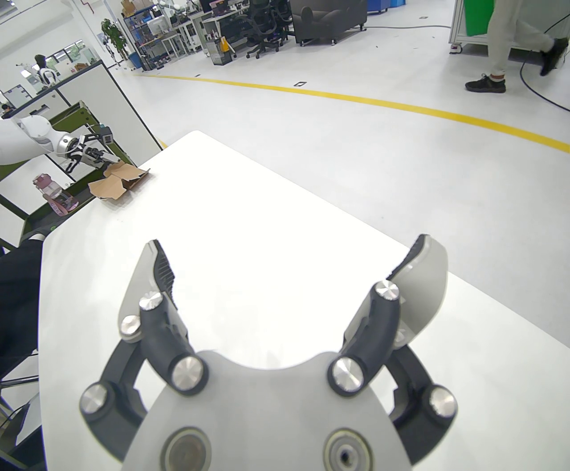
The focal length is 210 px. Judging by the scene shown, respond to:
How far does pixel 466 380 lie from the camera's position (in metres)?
0.196

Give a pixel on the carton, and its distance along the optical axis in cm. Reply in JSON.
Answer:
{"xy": [119, 180], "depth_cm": 58.9}

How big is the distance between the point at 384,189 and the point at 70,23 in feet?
17.928

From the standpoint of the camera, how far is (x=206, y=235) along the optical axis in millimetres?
421

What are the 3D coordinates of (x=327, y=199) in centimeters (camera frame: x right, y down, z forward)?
(27.0, -14.0, 122.7)

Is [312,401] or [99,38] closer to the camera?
[312,401]

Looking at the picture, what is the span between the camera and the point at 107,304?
382 mm

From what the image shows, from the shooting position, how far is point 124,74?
347.0 cm

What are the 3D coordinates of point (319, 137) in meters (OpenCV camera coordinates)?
(0.297, -0.654, 1.615)

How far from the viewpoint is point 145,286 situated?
0.285ft

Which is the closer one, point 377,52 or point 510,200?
point 510,200

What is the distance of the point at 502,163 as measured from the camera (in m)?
1.074

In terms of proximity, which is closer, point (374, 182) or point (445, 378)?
point (445, 378)

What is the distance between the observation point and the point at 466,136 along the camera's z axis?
1264 mm

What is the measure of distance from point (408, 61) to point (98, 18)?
4847 millimetres

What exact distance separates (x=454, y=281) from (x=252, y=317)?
27.0cm

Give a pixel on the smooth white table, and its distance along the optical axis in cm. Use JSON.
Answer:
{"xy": [266, 213], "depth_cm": 41.4}

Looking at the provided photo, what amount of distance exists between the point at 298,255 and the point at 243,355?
0.524 ft

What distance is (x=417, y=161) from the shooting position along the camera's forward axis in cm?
124.1
